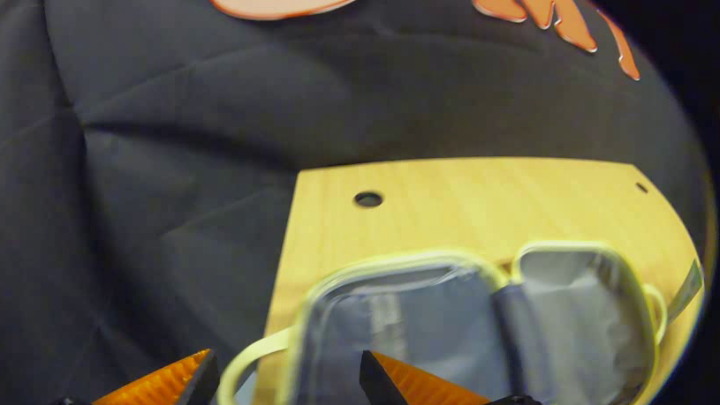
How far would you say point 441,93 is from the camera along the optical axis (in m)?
0.499

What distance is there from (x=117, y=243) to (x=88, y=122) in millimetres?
302

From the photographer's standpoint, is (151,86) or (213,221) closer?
(151,86)

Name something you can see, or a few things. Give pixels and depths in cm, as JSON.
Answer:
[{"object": "small suitcase", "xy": [429, 331], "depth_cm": 25.0}, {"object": "wooden table", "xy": [473, 198], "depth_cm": 50.6}]

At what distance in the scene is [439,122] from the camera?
0.549 metres

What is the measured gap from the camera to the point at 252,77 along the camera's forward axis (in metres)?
0.427

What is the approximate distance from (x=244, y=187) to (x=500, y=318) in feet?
1.672

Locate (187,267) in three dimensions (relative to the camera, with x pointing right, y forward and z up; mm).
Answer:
(-366, 508, -155)

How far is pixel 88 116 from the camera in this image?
0.327 meters

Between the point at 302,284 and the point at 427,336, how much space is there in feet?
0.609

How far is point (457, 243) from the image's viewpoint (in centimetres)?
41.6

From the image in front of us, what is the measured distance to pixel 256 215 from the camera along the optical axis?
1.832 feet

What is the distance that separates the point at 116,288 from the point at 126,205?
22.3 centimetres

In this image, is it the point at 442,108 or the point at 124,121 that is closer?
the point at 124,121

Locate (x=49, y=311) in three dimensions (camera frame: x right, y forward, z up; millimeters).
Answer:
(-536, 229, -204)

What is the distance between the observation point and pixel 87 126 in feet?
1.094

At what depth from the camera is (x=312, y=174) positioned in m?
0.604
